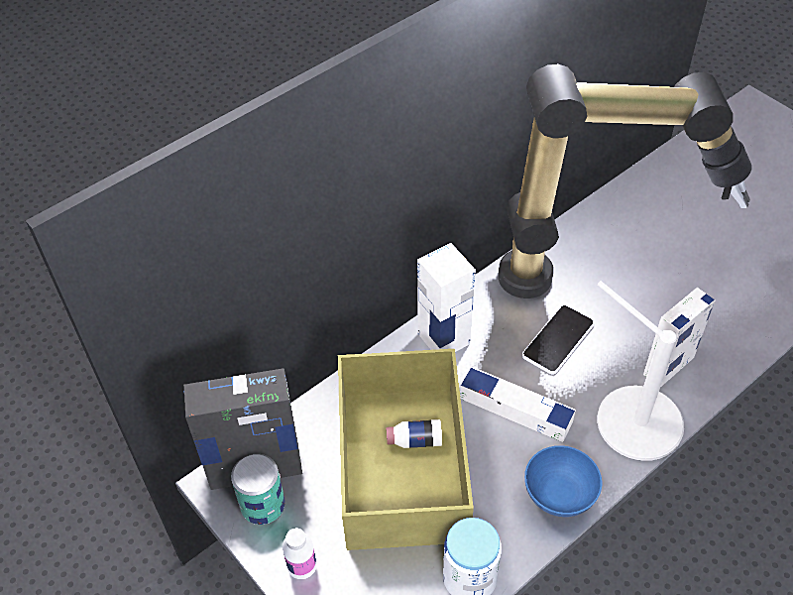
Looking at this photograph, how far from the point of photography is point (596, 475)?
63.72 inches

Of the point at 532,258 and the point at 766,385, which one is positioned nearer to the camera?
the point at 532,258

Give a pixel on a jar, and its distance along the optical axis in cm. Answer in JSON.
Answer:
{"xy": [471, 557], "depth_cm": 143.2}

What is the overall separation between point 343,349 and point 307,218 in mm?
443

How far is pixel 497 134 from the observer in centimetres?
201.0

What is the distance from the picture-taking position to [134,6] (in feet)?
11.700

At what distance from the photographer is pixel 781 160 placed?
2.129 metres

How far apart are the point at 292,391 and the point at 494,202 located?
602 mm

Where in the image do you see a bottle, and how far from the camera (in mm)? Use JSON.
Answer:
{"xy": [299, 554], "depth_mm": 1497}

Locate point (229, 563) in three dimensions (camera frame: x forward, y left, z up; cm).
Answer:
(221.7, 37.6, -59.9)

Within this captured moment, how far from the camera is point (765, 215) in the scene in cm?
202.7

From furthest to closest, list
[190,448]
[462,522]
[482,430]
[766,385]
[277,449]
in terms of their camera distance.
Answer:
[766,385] > [190,448] > [482,430] > [277,449] > [462,522]

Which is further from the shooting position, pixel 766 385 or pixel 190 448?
pixel 766 385

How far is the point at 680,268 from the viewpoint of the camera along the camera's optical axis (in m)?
1.943

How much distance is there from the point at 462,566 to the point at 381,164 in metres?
0.747

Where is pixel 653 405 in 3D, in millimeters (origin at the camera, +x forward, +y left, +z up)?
(1655, -433, -181)

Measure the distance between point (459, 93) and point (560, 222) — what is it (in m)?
0.368

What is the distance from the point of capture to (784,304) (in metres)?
1.880

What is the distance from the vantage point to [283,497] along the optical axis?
1.610 meters
